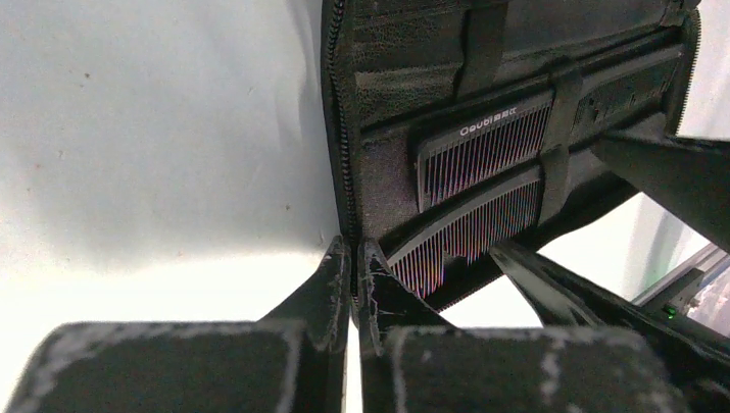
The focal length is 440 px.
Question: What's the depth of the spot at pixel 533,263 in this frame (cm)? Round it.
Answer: ~15 cm

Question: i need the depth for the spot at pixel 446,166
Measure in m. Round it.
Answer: ~0.15 m

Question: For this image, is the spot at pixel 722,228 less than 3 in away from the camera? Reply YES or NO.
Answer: NO

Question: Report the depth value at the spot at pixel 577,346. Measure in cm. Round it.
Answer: ~3 cm

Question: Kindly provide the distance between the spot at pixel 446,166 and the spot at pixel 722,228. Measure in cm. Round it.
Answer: ~10 cm

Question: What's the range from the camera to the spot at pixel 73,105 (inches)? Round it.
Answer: ~4 in

